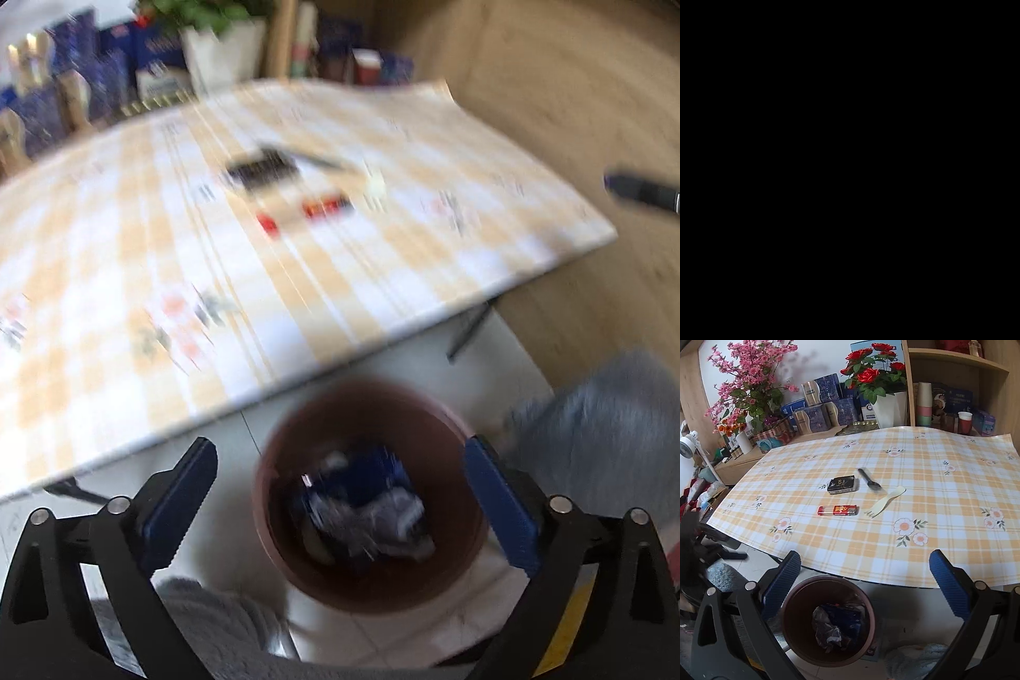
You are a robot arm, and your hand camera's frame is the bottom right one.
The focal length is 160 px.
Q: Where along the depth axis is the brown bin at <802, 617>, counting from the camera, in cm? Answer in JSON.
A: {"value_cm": 42.3}
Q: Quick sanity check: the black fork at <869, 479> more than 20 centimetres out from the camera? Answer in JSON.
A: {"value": true}
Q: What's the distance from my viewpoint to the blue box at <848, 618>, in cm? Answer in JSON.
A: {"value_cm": 40.4}
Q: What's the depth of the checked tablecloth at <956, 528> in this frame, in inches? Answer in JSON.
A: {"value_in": 9.8}
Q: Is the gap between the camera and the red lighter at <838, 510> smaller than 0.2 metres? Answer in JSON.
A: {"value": false}
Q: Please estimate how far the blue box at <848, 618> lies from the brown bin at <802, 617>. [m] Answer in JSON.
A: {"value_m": 0.151}
